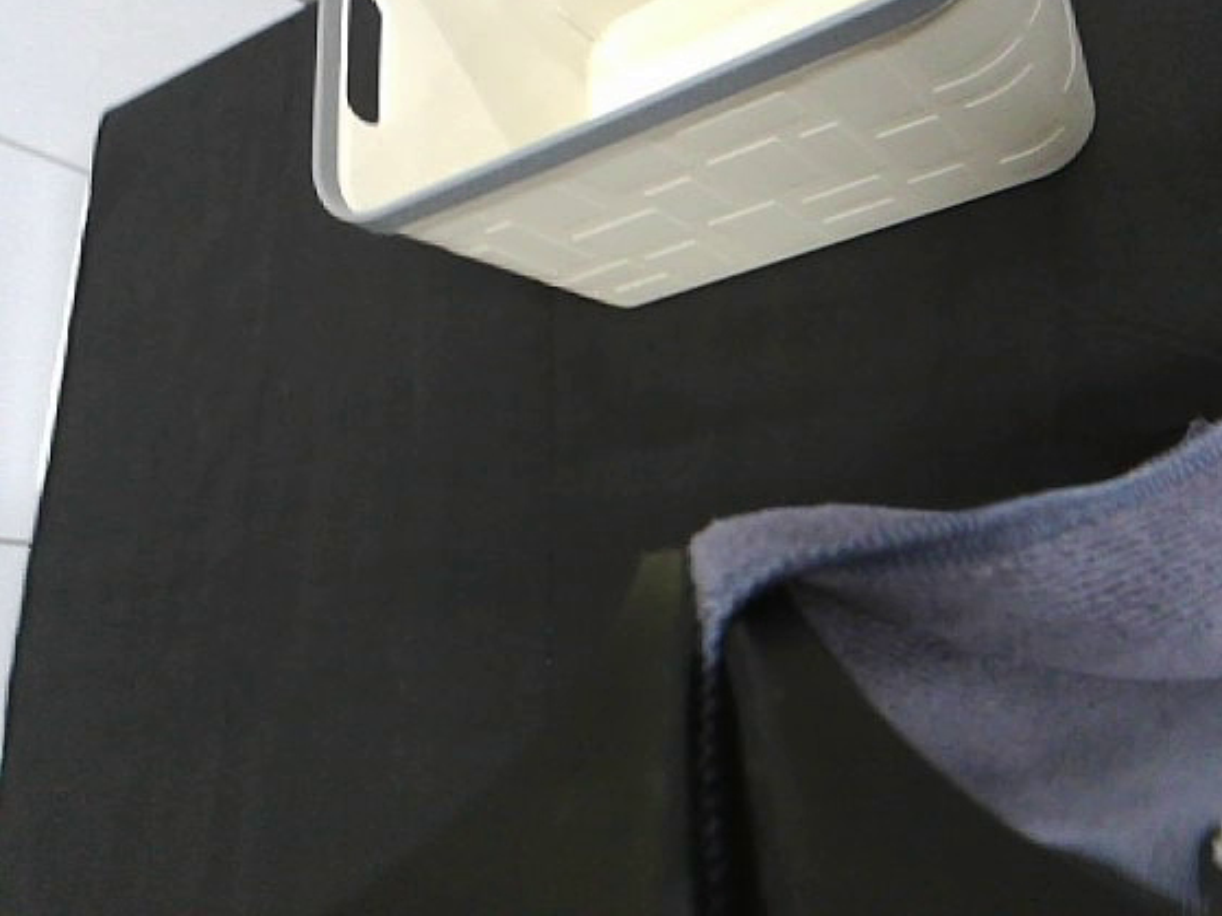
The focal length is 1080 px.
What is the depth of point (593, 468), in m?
0.654
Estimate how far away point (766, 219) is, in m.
0.560
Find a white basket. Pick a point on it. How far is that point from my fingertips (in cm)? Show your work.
Where the fingertips would meet: pixel (692, 627), depth ≈ 12.1 cm
White basket: pixel (873, 173), depth ≈ 51.9 cm
Forward = object depth - fingertip depth = 51.9 - 12.1 = 39.8 cm
Right of the fingertips ≈ 8.7 cm
Down from the fingertips ≈ -11.3 cm
Total distance = sqrt(forward^2 + right^2 + down^2) = sqrt(39.8^2 + 8.7^2 + (-11.3)^2) = 42.3 cm
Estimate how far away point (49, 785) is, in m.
0.873
